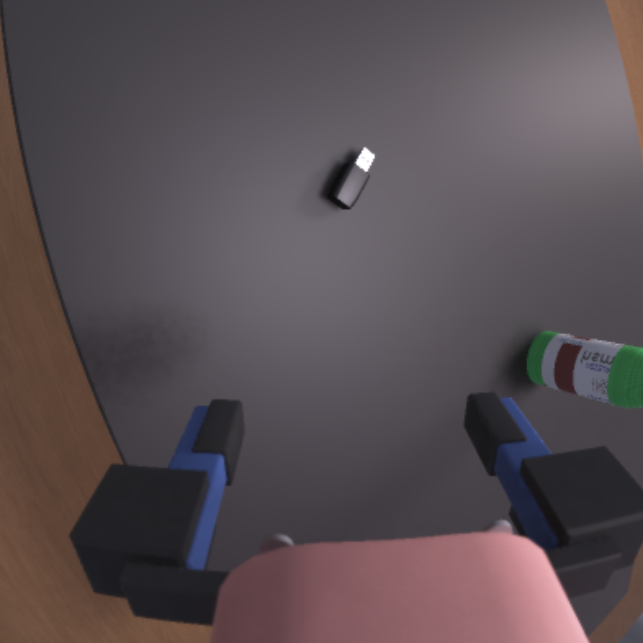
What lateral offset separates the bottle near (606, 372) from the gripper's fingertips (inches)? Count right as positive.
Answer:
7.3
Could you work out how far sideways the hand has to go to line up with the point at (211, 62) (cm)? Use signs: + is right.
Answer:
-6.5
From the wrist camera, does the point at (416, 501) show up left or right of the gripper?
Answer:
right
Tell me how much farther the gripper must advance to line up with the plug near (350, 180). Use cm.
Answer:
13.7
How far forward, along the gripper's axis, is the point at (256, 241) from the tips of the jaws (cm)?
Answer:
11.8
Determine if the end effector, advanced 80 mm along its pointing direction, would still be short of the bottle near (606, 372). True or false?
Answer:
True.
